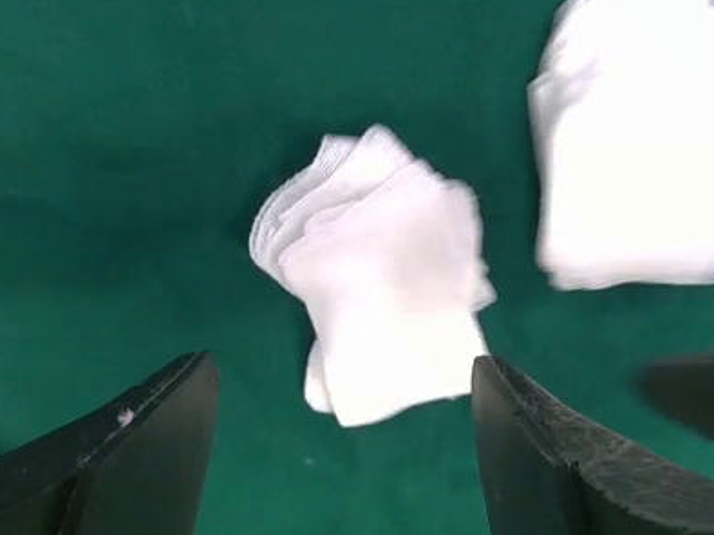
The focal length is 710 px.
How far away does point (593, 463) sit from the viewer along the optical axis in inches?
3.35

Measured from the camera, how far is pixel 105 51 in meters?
0.15

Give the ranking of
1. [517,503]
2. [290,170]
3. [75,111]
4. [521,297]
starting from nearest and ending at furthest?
[517,503] → [75,111] → [290,170] → [521,297]

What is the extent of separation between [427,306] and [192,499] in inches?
3.40

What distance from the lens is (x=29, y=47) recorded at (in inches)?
5.78

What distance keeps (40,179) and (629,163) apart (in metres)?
0.14

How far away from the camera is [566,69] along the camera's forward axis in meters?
0.17

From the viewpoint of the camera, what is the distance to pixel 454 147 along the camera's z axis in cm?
18.7

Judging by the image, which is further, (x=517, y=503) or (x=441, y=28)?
(x=441, y=28)

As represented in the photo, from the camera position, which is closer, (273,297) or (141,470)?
(141,470)

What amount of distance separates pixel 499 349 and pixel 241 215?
0.09 metres

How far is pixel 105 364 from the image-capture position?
0.589 ft

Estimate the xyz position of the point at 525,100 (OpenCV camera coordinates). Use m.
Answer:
(0.045, -0.044, 0.188)

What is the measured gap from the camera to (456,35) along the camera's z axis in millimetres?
175

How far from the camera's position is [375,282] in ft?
0.60

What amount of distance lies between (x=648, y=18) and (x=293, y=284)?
0.11 metres

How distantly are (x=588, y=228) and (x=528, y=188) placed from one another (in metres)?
0.02

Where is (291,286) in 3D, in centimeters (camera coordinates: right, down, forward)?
(-1.6, 0.5, 17.7)

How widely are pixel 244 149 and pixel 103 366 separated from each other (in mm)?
66

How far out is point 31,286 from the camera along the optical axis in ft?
0.55

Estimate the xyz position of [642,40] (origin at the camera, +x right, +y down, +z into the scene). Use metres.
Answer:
(0.072, -0.057, 0.177)

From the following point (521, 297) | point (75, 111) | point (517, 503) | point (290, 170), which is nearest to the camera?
point (517, 503)
